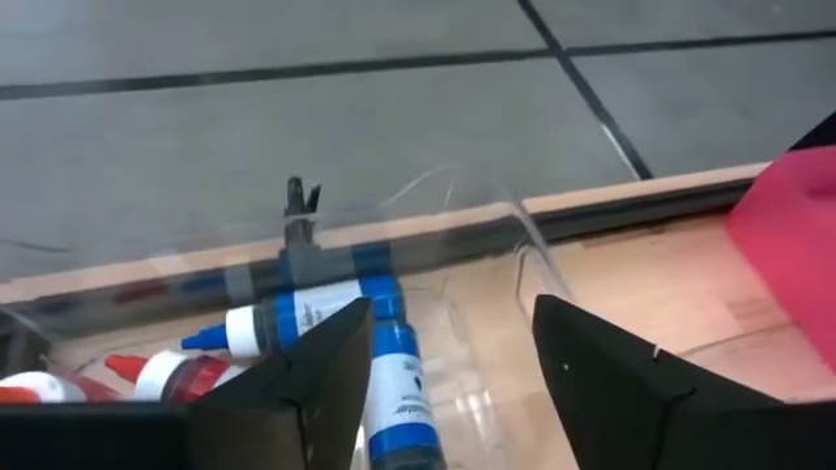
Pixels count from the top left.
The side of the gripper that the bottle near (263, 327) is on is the left.
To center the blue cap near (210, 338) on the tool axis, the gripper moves 12.1 centimetres left and 6.9 centimetres down.
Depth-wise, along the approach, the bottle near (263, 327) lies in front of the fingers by 9.5 centimetres.
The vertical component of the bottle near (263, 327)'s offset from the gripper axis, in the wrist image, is 6.3 centimetres down.
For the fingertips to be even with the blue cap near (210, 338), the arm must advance 9.3 centimetres.
